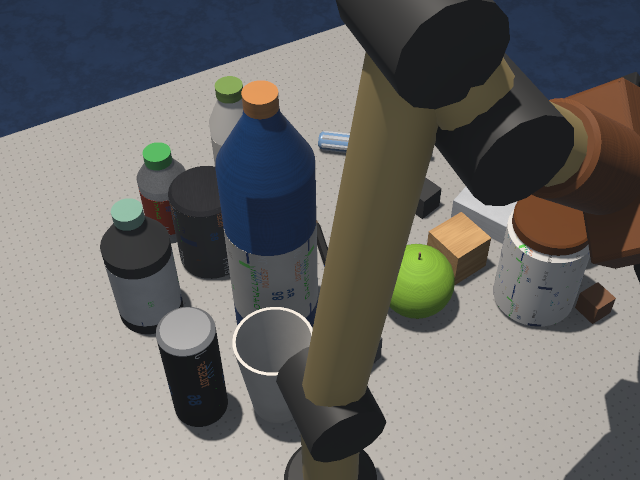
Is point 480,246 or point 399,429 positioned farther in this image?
point 480,246

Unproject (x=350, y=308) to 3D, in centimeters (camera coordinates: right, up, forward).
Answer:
(2.0, -4.5, 59.6)

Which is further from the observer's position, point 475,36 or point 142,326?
point 142,326

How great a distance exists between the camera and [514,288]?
92.8cm

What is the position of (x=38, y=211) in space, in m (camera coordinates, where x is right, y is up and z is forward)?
(-0.334, 0.034, 1.077)

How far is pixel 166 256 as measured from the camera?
2.941 ft

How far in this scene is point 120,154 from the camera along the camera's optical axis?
3.737ft

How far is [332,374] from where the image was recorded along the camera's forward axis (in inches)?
25.62

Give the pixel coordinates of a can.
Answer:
[193,365]

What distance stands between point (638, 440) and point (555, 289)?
0.164 metres

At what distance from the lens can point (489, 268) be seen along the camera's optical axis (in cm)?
101.4

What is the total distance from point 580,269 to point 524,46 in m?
1.490

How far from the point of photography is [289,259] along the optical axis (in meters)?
0.839

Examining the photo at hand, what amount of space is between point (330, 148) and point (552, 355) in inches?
14.82

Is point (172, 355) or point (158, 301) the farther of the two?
point (158, 301)

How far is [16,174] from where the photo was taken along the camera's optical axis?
1118mm

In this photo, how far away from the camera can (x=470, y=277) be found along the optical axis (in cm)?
100.6

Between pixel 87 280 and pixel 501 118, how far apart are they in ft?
2.140
